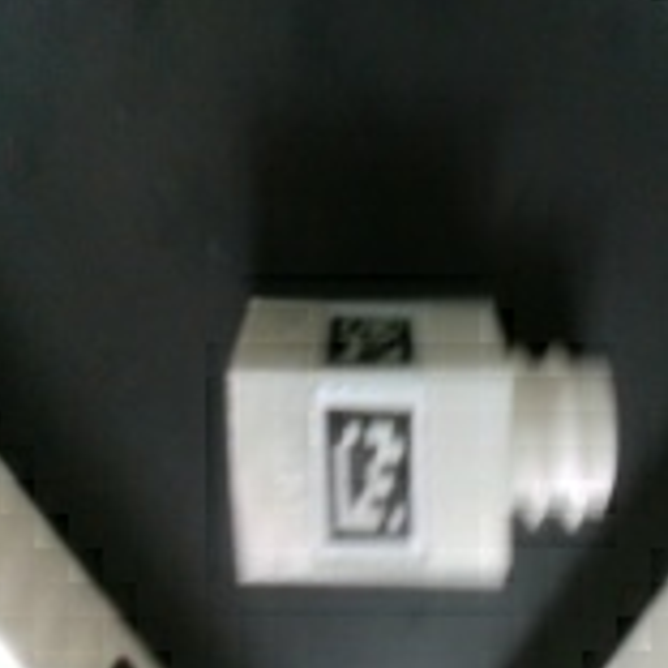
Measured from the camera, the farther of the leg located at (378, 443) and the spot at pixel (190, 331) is the spot at pixel (190, 331).
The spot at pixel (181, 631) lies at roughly 0.201 m from the camera.
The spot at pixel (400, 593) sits 0.191 m from the camera.
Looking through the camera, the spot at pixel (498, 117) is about 0.167 m away.
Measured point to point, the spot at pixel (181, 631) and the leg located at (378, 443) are 0.080 m apart.
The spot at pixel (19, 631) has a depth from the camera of 0.174 m.
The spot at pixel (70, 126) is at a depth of 0.175 m.
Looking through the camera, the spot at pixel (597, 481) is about 0.156 m away.
